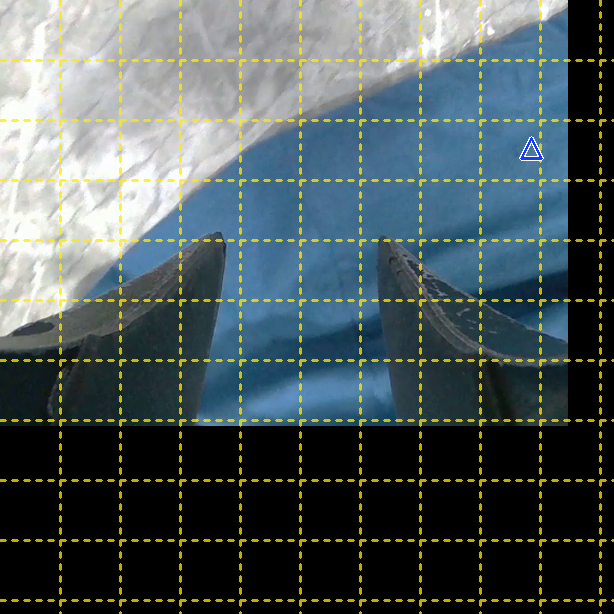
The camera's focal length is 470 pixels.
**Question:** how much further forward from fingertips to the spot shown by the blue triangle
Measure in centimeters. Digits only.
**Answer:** 6.0

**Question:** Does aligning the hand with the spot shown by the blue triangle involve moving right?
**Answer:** yes

